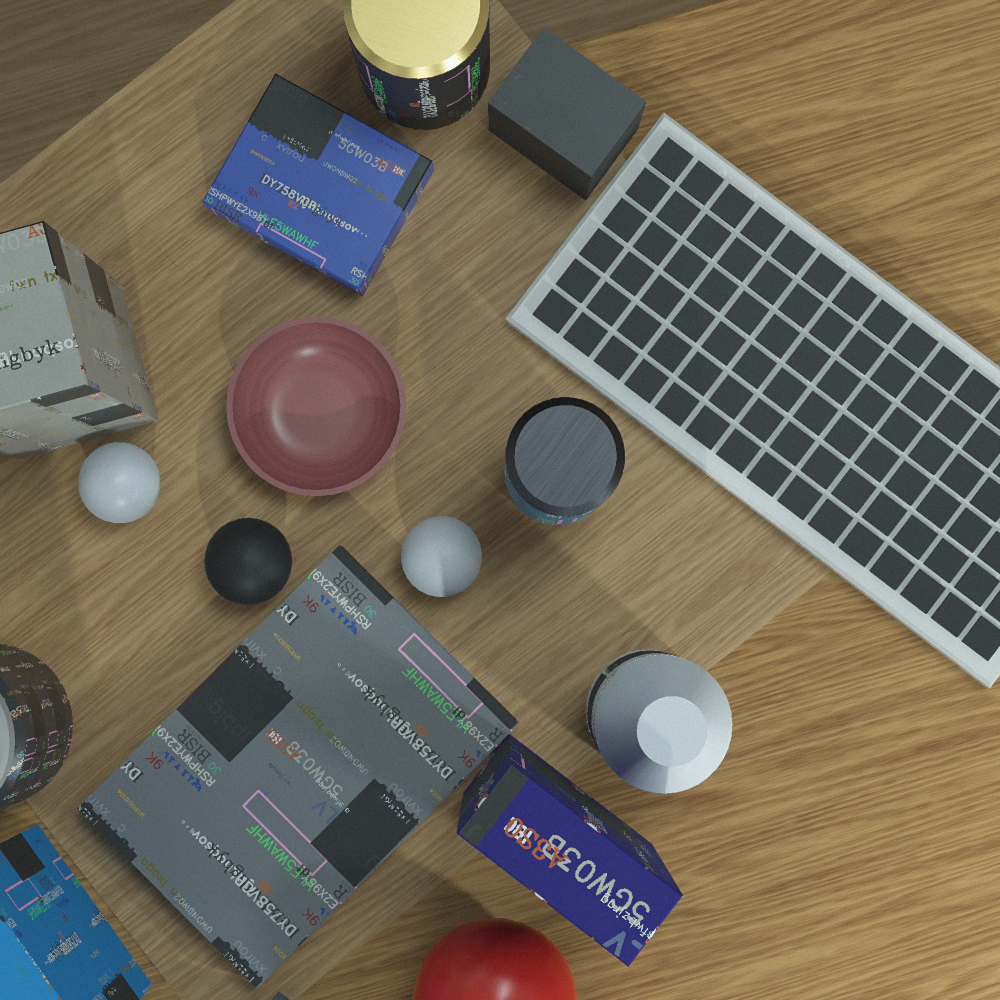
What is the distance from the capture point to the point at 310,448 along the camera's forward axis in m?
1.118

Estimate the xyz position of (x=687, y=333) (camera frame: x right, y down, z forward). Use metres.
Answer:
(0.093, -0.082, 1.107)

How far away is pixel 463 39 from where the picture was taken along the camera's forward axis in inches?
39.64

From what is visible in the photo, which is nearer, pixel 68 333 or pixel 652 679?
pixel 68 333

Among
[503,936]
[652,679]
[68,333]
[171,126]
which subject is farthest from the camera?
[171,126]

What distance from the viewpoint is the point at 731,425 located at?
1.108 m

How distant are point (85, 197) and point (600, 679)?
0.354 meters

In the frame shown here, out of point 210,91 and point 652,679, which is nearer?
point 652,679

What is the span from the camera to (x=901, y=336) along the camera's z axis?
1110 mm

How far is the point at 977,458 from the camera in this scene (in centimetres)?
110.5

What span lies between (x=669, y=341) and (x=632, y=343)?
0.060ft

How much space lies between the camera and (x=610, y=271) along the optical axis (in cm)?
111.1

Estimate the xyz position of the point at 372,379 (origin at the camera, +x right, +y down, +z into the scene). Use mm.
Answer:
(-63, -60, 1115)

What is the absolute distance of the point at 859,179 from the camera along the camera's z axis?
1.128 m

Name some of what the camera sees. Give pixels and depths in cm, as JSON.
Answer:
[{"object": "box", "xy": [567, 849], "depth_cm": 92.6}, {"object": "bottle", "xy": [658, 720], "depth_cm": 95.7}]

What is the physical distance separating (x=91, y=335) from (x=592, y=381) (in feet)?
0.856

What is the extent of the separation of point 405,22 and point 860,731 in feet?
1.354

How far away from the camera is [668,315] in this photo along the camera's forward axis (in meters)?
1.107
